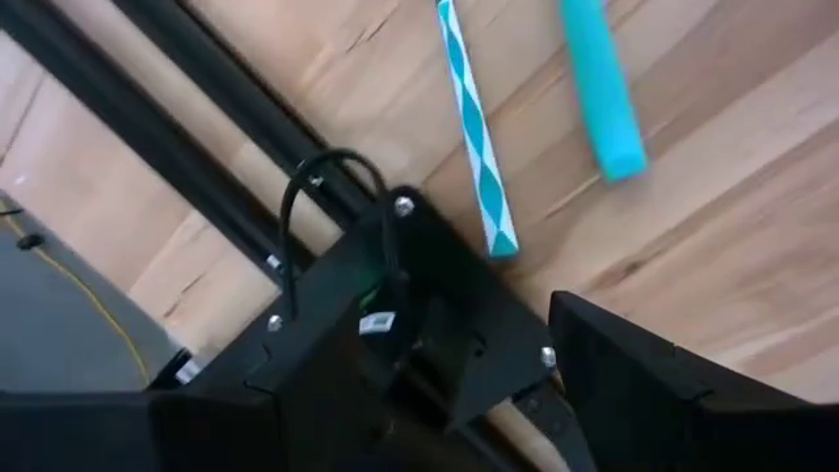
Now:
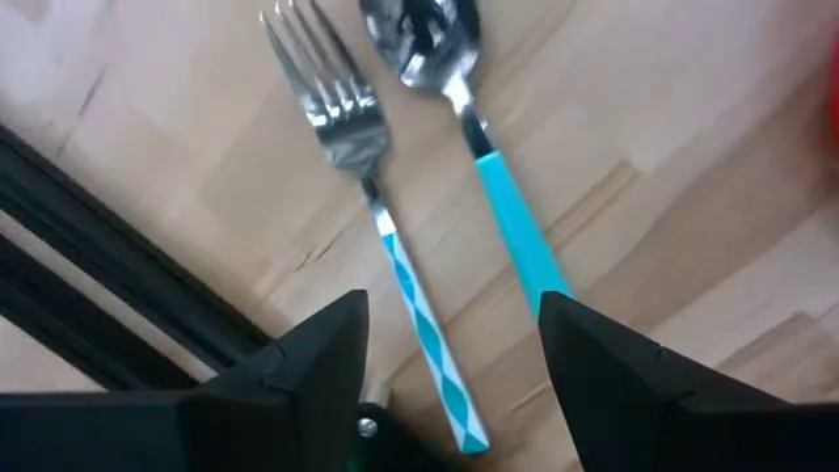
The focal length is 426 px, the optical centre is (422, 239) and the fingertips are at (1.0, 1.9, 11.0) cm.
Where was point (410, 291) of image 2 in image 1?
[460, 66]
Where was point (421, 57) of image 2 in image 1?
out of view
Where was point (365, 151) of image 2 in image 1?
out of view
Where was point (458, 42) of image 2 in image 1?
out of view
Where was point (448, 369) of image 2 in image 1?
[488, 158]
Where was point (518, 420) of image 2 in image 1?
[549, 230]
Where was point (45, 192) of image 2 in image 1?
out of view
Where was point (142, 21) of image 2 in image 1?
out of view
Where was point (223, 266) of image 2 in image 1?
[275, 52]
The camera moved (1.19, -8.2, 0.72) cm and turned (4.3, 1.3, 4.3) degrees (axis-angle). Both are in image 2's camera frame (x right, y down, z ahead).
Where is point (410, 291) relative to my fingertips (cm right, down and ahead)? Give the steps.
In image 1: (460, 66)
Lens distortion: small
Without the rotation = (460, 66) rotated by (-4.3, -1.3, -4.3) degrees = (438, 100)
Shift in y = 100 - 291 = -191 px
Pixels from centre = 100 - 239 = -139 px
Depth = (focal length × move down - pixels from centre × move ahead) / shift = (426 × (-8.2) - (-139) × 0.72) / (-191) = (-3493.2 - (-100.08)) / (-191) = -3393.12 / (-191) = 17.8 cm
Right of the camera = (x - centre x) × depth / focal length = (410 - 422) × 17.8 / 426 = -0.5 cm
Down from the camera = (y - centre y) × depth / focal length = (291 - 239) × 17.8 / 426 = 2.2 cm
From the fingertips = (right, down, depth) - fingertips = (-0.5, 2.2, 17.8) - (1.0, 1.9, 11.0) = (-1.5, 0.3, 6.8) cm
Would closing now pinch that exact spot? no
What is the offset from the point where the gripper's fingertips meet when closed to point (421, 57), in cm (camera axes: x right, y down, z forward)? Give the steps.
In image 1: out of view, so can't triangulate
Estimated depth ≈ 15.0 cm
Right of the camera = (x - centre x) × depth / focal length = (421 - 422) × 15.0 / 426 = 0.0 cm
Down from the camera = (y - centre y) × depth / focal length = (57 - 239) × 15.0 / 426 = -6.4 cm
From the fingertips = (right, down, depth) - fingertips = (0.0, -6.4, 15.0) - (1.0, 1.9, 11.0) = (-1.0, -8.3, 4.0) cm
Would closing now pinch that exact spot? no
